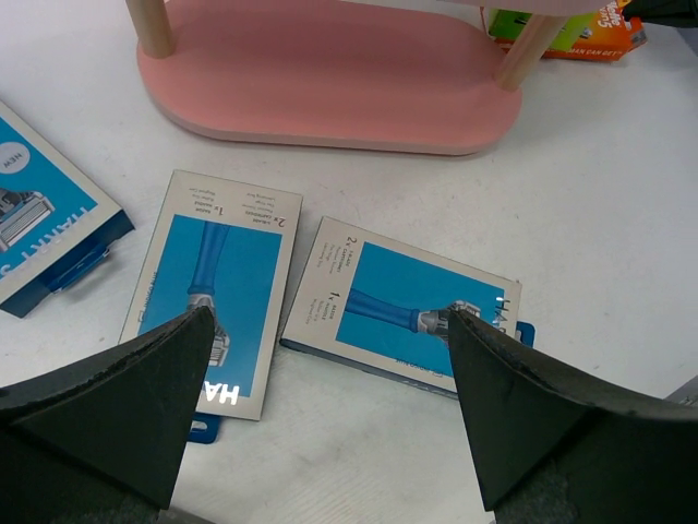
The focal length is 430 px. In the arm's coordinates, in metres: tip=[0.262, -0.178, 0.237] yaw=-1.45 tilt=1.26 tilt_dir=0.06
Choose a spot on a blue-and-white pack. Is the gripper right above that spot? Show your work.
Blue-and-white pack: at (376, 297)
Where the gripper would land: (293, 384)
Gap right in the image ≈ 0.063 m
Gap up in the image ≈ 0.068 m
Image right, in the arm's axes = (cos(yaw), sin(yaw)) = (cos(-1.45), sin(-1.45)) = (0.121, -0.993)
Image up, in the arm's axes = (-sin(yaw), cos(yaw)) = (0.993, 0.121)
Move = gap right × image right + gap up × image up = 0.063 × (0.121, -0.993) + 0.068 × (0.993, 0.121) = (0.075, -0.054) m
Goal = tip + move = (0.262, -0.178) + (0.075, -0.054) = (0.337, -0.232) m
Distance to move = √(0.075² + (-0.054)²) = 0.092 m
Lined up (within 0.02 m)? 0.092 ≥ 0.02, so no
